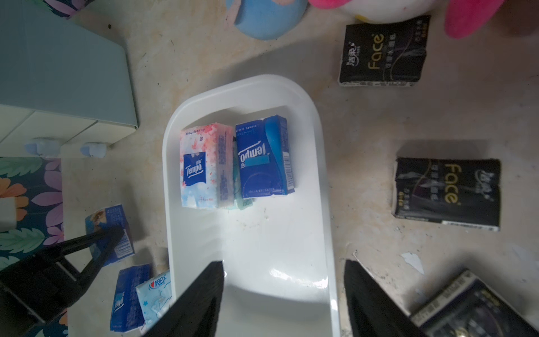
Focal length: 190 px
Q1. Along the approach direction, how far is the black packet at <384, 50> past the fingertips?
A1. 4.4 inches

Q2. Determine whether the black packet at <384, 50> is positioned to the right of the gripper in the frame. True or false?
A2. true

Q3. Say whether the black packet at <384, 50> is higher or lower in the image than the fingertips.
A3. higher

